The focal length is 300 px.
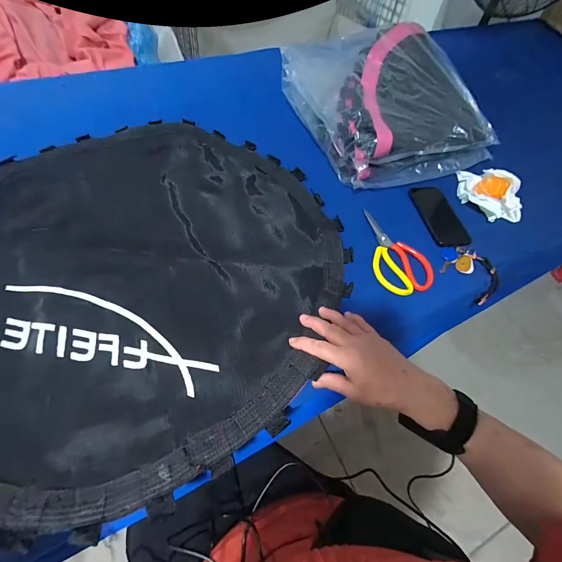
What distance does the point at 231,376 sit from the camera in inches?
16.87

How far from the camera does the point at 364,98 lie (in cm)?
62.3

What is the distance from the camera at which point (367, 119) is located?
0.595 meters

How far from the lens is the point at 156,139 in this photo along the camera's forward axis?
68.6cm

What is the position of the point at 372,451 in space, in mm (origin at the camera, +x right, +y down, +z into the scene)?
(323, 601, 1050)

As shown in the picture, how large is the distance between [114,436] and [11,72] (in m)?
1.512

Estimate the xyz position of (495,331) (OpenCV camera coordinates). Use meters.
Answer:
(0.997, 0.234, 1.380)

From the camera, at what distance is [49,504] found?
0.334 meters

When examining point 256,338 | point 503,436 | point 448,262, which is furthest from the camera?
point 448,262

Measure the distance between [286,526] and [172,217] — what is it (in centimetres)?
52.1

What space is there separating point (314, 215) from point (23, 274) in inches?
20.46

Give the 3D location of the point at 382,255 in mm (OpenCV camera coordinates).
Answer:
(195, -49, 571)

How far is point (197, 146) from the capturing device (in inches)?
27.28

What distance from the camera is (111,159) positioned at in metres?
0.643

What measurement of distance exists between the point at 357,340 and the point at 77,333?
1.334 feet

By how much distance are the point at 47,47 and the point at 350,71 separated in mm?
1412

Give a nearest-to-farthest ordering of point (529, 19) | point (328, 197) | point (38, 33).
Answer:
point (328, 197) < point (38, 33) < point (529, 19)

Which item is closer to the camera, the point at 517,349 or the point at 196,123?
the point at 196,123

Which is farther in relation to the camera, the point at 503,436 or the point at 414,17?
the point at 414,17

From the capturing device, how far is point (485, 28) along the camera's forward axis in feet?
4.610

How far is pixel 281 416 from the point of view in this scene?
40.4 centimetres

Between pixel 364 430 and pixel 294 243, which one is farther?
pixel 364 430

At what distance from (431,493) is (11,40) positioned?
2414 millimetres
